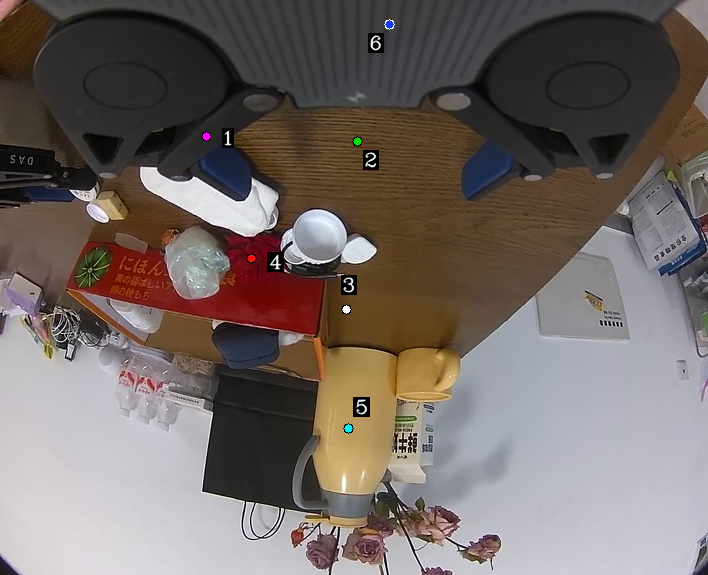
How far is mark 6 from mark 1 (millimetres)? 53 mm
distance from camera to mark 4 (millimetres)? 273 mm
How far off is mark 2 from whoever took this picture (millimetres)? 191 mm
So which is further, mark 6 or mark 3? mark 3
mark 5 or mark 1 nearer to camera mark 1
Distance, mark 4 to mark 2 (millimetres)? 139 mm
